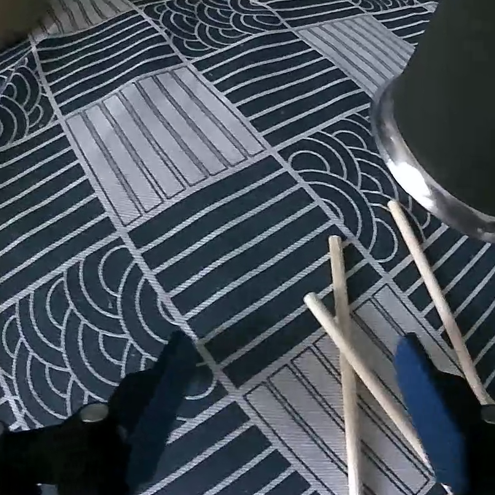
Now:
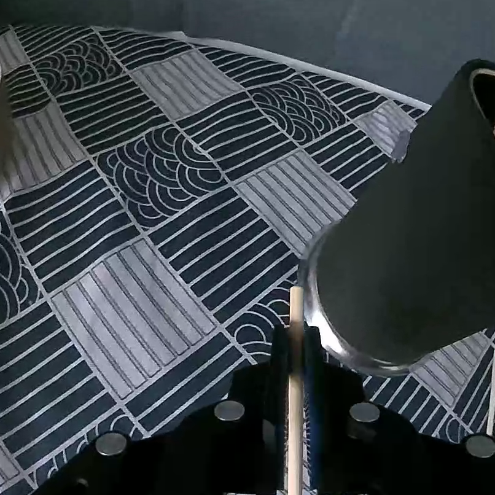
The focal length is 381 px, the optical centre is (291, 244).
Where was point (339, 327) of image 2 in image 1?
[426, 162]
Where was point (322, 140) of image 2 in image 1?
[391, 12]
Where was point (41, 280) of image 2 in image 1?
[59, 105]
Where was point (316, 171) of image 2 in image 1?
[387, 33]
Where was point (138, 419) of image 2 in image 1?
[141, 251]
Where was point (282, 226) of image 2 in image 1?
[350, 67]
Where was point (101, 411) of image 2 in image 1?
[93, 240]
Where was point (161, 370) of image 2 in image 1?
[184, 191]
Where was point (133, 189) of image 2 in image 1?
[180, 28]
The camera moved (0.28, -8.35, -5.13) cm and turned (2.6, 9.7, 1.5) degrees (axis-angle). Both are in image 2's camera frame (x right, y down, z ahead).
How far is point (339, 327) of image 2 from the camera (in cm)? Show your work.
In image 1: (426, 162)
Lens distortion: too large to triangulate
Estimated depth ≈ 22.4 cm
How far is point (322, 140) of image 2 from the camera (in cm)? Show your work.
In image 1: (391, 12)
Lens distortion: too large to triangulate
Estimated depth ≈ 32.3 cm
